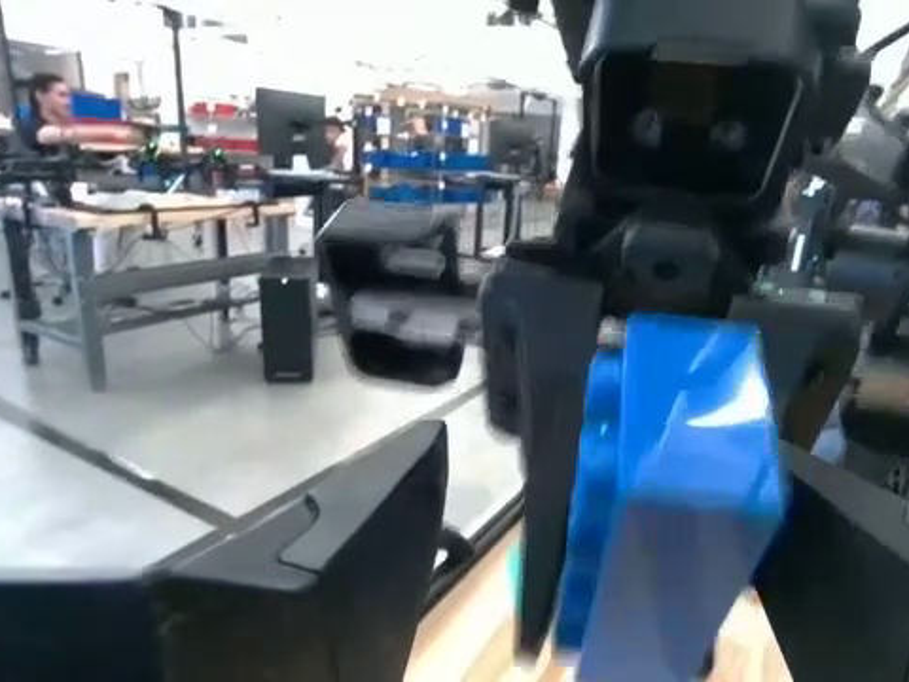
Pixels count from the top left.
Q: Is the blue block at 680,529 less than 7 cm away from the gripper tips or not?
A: yep
